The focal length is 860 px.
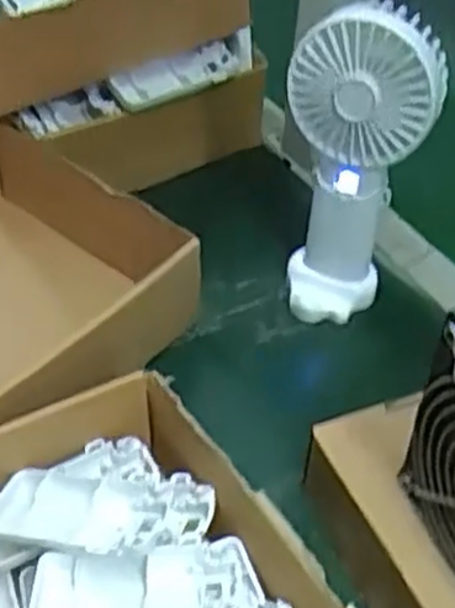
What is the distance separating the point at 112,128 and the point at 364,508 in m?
0.34

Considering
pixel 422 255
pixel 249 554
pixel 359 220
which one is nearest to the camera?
pixel 249 554

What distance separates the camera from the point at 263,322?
587 mm

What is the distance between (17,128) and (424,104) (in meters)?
0.29

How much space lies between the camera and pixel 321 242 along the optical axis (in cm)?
59.3

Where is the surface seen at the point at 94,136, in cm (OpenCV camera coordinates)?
(-9.6, -11.9, 62.9)

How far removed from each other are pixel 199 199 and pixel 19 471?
12.63 inches

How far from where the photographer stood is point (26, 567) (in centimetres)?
42.0

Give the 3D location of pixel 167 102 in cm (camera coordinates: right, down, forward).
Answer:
(-4.4, -14.3, 63.5)

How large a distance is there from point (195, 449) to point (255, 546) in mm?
82

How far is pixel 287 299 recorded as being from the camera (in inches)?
23.41

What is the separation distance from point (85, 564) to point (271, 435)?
0.24 metres

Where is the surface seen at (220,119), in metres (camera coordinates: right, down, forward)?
(-0.006, -0.140, 0.677)

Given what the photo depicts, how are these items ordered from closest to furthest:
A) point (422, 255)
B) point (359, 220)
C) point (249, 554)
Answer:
1. point (249, 554)
2. point (359, 220)
3. point (422, 255)

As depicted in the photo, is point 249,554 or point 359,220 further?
point 359,220

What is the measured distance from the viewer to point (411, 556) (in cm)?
40.6

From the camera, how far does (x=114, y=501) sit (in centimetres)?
42.0

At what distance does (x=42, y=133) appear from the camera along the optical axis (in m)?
0.64

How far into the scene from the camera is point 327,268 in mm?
606

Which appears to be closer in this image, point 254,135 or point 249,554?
point 249,554

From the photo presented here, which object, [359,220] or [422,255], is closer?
[359,220]

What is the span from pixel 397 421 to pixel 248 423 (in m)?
0.18

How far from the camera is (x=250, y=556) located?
1.392 ft
